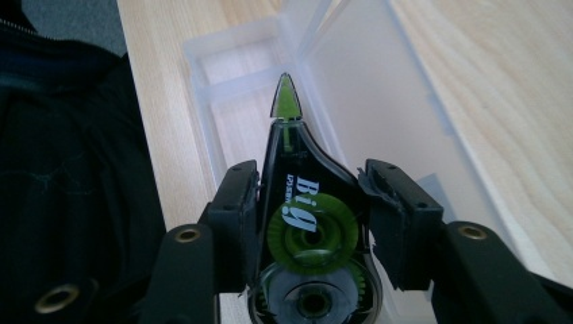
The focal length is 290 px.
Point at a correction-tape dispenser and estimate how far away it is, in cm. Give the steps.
Location: (302, 223)
Edge pixels: (260, 197), (367, 200)
Size in pixels = sqrt((367 - 260)^2 + (200 - 197)^2) = 107 px
Physical size: about 3.3 cm
Depth = focal length * physical size / size in pixels = 290 * 3.3 / 107 = 8.9 cm
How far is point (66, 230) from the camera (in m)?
0.189
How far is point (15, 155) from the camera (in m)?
0.195
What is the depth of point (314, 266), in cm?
8.7
